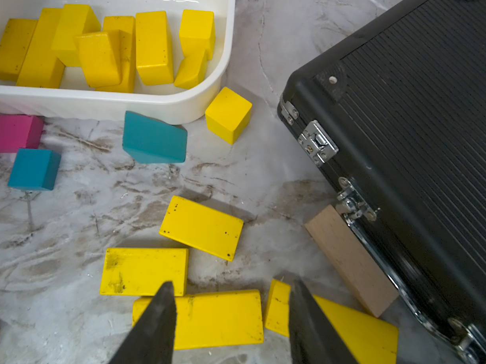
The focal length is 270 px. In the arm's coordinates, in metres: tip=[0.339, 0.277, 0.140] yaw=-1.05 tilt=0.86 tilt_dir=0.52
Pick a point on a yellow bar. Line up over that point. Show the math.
Yellow bar: at (220, 319)
Going straight down, the gripper lands at: (234, 279)
Gap right in the picture ≈ -0.009 m
Gap up in the picture ≈ -0.024 m
Picture right, in the arm's axes = (cos(yaw), sin(yaw)) = (cos(-1.05), sin(-1.05)) = (0.498, -0.867)
Picture up, in the arm's axes = (-sin(yaw), cos(yaw)) = (0.867, 0.498)
Move = gap right × picture right + gap up × picture up = -0.009 × (0.498, -0.867) + (-0.024) × (0.867, 0.498) = (-0.025, -0.004) m
Target = tip + move = (0.339, 0.277) + (-0.025, -0.004) = (0.314, 0.273) m
Length of the move = √((-0.025)² + (-0.004)²) = 0.025 m
Lined up to begin with (within 0.02 m)? 0.025 ≥ 0.02, so no
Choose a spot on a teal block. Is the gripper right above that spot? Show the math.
Teal block: at (154, 136)
Going straight down, the gripper lands at: (234, 279)
Gap right in the picture ≈ -0.066 m
Gap up in the picture ≈ 0.100 m
Picture right, in the arm's axes = (cos(yaw), sin(yaw)) = (cos(-1.05), sin(-1.05)) = (0.498, -0.867)
Picture up, in the arm's axes = (-sin(yaw), cos(yaw)) = (0.867, 0.498)
Move = gap right × picture right + gap up × picture up = -0.066 × (0.498, -0.867) + 0.100 × (0.867, 0.498) = (0.054, 0.107) m
Target = tip + move = (0.339, 0.277) + (0.054, 0.107) = (0.393, 0.384) m
Length of the move = √(0.054² + 0.107²) = 0.120 m
Lined up (within 0.02 m)? 0.120 ≥ 0.02, so no
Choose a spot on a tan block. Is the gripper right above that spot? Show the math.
Tan block: at (347, 257)
Going straight down, the gripper lands at: (234, 279)
Gap right in the picture ≈ 0.086 m
Gap up in the picture ≈ 0.015 m
Picture right, in the arm's axes = (cos(yaw), sin(yaw)) = (cos(-1.05), sin(-1.05)) = (0.498, -0.867)
Picture up, in the arm's axes = (-sin(yaw), cos(yaw)) = (0.867, 0.498)
Move = gap right × picture right + gap up × picture up = 0.086 × (0.498, -0.867) + 0.015 × (0.867, 0.498) = (0.056, -0.067) m
Target = tip + move = (0.339, 0.277) + (0.056, -0.067) = (0.395, 0.210) m
Length of the move = √(0.056² + (-0.067)²) = 0.087 m
Lined up (within 0.02 m)? 0.087 ≥ 0.02, so no
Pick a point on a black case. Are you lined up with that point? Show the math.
Black case: at (475, 134)
Going straight down, the gripper lands at: (234, 279)
Gap right in the picture ≈ 0.167 m
Gap up in the picture ≈ 0.088 m
Picture right, in the arm's axes = (cos(yaw), sin(yaw)) = (cos(-1.05), sin(-1.05)) = (0.498, -0.867)
Picture up, in the arm's axes = (-sin(yaw), cos(yaw)) = (0.867, 0.498)
Move = gap right × picture right + gap up × picture up = 0.167 × (0.498, -0.867) + 0.088 × (0.867, 0.498) = (0.159, -0.101) m
Target = tip + move = (0.339, 0.277) + (0.159, -0.101) = (0.498, 0.176) m
Length of the move = √(0.159² + (-0.101)²) = 0.188 m
Lined up (within 0.02 m)? 0.188 ≥ 0.02, so no
